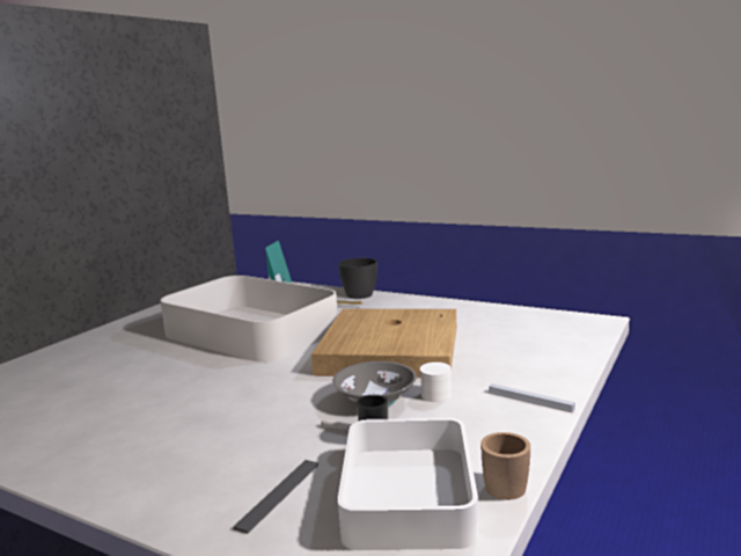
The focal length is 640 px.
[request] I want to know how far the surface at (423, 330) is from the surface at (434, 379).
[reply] 173 millimetres
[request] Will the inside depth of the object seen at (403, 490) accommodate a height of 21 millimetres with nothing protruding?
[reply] yes
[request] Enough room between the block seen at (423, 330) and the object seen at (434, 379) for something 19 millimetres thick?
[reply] yes
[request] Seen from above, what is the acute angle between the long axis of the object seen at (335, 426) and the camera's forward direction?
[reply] 63°
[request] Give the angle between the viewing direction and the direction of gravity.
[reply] 75°
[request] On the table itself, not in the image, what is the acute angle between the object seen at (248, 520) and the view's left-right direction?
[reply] 63°
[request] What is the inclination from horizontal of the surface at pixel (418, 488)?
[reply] 0°
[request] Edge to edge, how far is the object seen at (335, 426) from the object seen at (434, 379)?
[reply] 111 millimetres
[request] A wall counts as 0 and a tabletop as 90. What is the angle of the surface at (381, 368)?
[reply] 42°
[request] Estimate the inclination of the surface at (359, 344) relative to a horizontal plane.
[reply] 0°
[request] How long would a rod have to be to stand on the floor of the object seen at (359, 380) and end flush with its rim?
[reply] 28 millimetres
